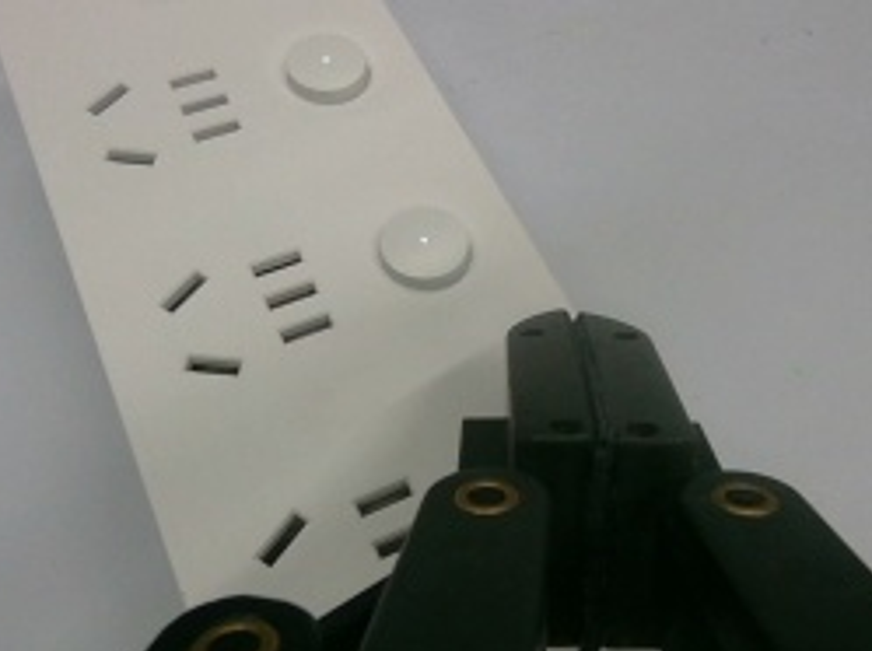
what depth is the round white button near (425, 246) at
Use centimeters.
12.0 centimeters.
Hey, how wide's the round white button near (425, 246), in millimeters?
14 millimeters.
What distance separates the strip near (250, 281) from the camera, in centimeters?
11.6 centimeters.
